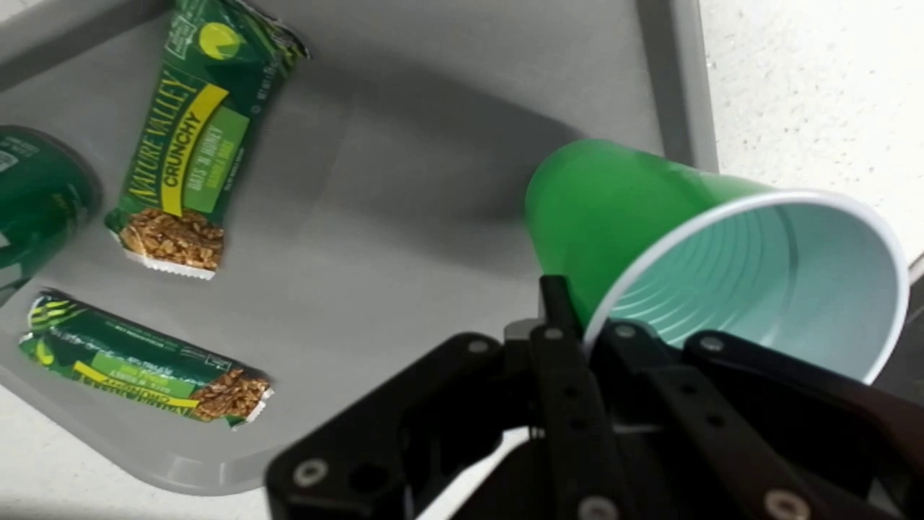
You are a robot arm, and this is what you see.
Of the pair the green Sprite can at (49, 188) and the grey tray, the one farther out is the grey tray.
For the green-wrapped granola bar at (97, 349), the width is 41 mm.
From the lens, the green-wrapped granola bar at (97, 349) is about 286 mm away.
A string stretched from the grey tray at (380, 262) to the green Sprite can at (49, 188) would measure 150 mm.
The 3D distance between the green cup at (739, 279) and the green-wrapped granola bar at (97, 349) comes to 317 mm.
